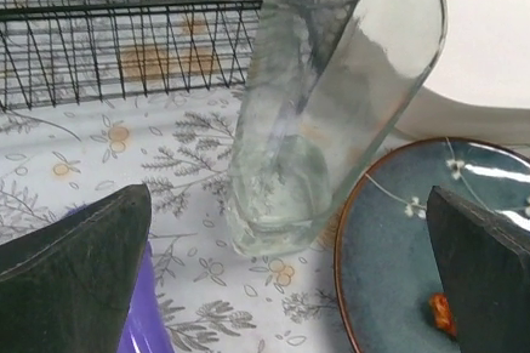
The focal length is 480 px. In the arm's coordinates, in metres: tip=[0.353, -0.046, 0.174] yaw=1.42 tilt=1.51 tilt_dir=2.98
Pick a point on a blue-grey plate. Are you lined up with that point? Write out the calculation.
Blue-grey plate: at (388, 277)
Spot straight below the gripper: (230, 327)
Gap right in the picture ≈ 0.094 m
Gap up in the picture ≈ 0.033 m
Picture right, in the arm's axes = (cos(yaw), sin(yaw)) = (cos(1.42), sin(1.42)) = (0.150, 0.989)
Picture up, in the arm's axes = (-sin(yaw), cos(yaw)) = (-0.989, 0.150)
Move = gap right × picture right + gap up × picture up = 0.094 × (0.150, 0.989) + 0.033 × (-0.989, 0.150) = (-0.019, 0.098) m
Goal = tip + move = (0.353, -0.046) + (-0.019, 0.098) = (0.334, 0.052) m
Distance to move = √((-0.019)² + 0.098²) = 0.100 m
Lined up (within 0.02 m)? 0.100 ≥ 0.02, so no
